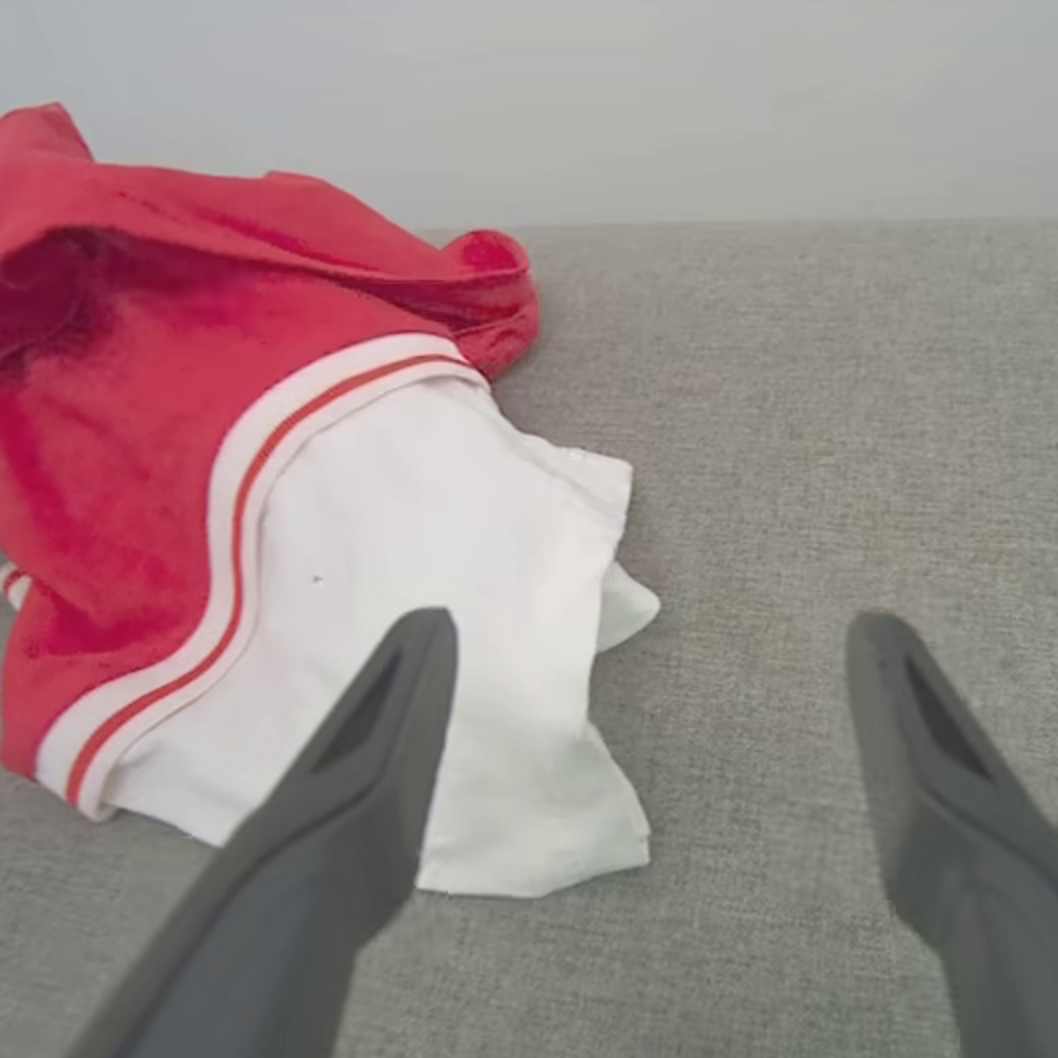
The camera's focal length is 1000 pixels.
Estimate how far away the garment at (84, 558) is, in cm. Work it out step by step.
Real size: about 14.0 cm
Opposite edges: (45, 785), (154, 168)
Size in the image = sqrt((154 - 45)^2 + (785 - 168)^2) = 627 px
Depth = focal length * real size / size in the image = 1000 * 14.0 / 627 = 22.3 cm
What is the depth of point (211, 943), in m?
0.069
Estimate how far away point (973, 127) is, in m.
0.479
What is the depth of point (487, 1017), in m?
0.179
